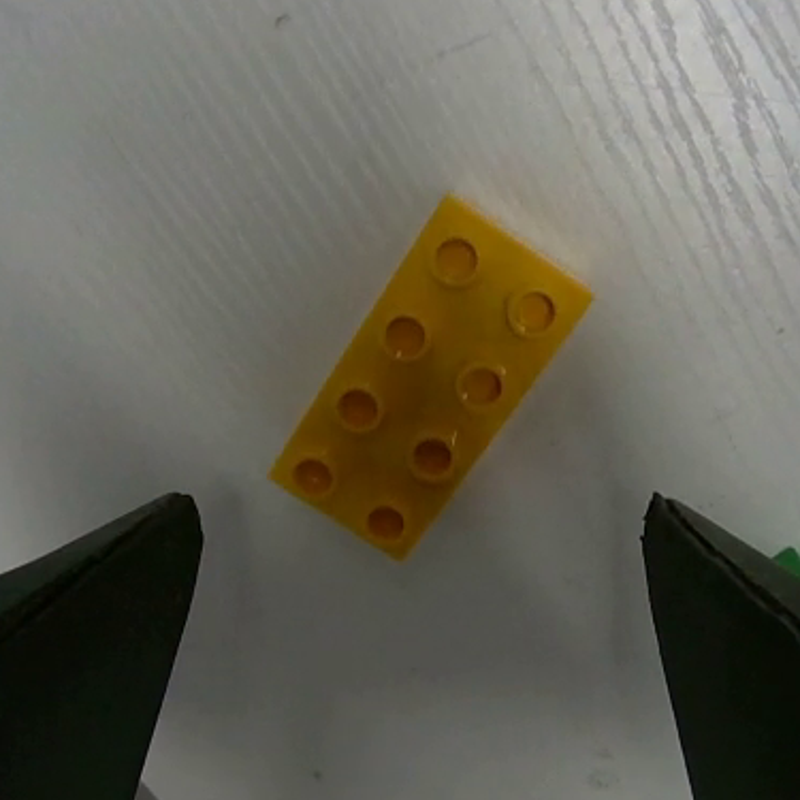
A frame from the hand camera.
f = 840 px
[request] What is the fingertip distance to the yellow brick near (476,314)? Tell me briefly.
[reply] 0.037 m away.
